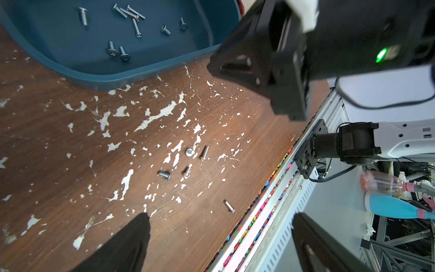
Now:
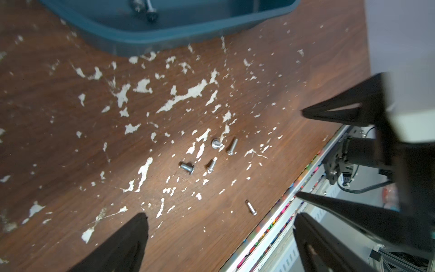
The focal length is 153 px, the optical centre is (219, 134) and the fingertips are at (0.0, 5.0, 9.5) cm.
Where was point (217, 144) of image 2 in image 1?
[191, 152]
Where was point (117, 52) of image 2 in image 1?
[98, 88]
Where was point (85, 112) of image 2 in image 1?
[74, 137]
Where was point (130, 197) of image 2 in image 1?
[115, 205]
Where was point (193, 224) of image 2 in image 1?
[176, 226]
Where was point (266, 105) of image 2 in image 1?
[231, 115]
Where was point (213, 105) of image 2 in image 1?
[183, 121]
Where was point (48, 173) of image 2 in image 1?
[43, 190]
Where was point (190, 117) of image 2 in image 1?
[164, 132]
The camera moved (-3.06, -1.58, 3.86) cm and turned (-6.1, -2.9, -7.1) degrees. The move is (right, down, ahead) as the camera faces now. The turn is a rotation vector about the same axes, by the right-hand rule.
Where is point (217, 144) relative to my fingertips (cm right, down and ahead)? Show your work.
Same point in image 1: (191, 152)
Lens distortion: small
With the camera's turn undone = (191, 152) rotated by (6.1, 2.9, 7.1) degrees = (198, 133)
Shift in x = 198 - 217 = -19 px
Pixels from centre = 198 - 219 = -21 px
Depth = (focal length × move right - pixels from centre × move ahead) / shift = (153 × (-3.06) - (-21) × 3.86) / (-19) = (-468.18 - (-81.06)) / (-19) = -387.12 / (-19) = 20.4 cm
Right of the camera = (x - centre x) × depth / focal length = (217 - 219) × 20.4 / 153 = -0.3 cm
Down from the camera = (y - centre y) × depth / focal length = (144 - 134) × 20.4 / 153 = 1.3 cm
From the fingertips = (right, down, depth) - fingertips = (-0.3, 1.3, 20.4) - (0.0, 5.0, 9.5) = (-0.3, -3.7, 10.9) cm
Between the fingers? no
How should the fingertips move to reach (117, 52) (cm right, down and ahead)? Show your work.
Same point in image 1: (98, 88)
Lens distortion: small
With the camera's turn undone = (98, 88) rotated by (6.1, 2.9, 7.1) degrees = (113, 57)
Shift in y = 57 - 52 = 5 px, too small to triangulate
Depth by eye ≈ 12.8 cm
Right of the camera ≈ -8.6 cm
Down from the camera ≈ -6.4 cm
From the fingertips = (right, down, depth) - fingertips = (-8.6, -6.4, 12.8) - (0.0, 5.0, 9.5) = (-8.6, -11.4, 3.3) cm
Between the fingers? no
